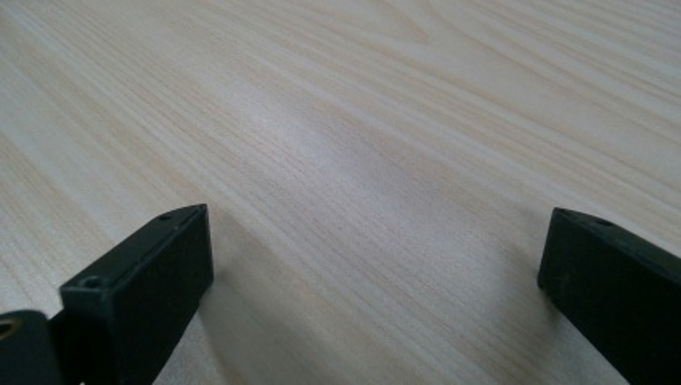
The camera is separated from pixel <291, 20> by 148 mm.
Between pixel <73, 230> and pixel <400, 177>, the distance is 102 mm.
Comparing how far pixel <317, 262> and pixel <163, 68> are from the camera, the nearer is pixel <317, 262>.
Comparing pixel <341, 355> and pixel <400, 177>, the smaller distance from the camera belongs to pixel <341, 355>.
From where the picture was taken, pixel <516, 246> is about 102 mm away.
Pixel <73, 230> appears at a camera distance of 105 mm.
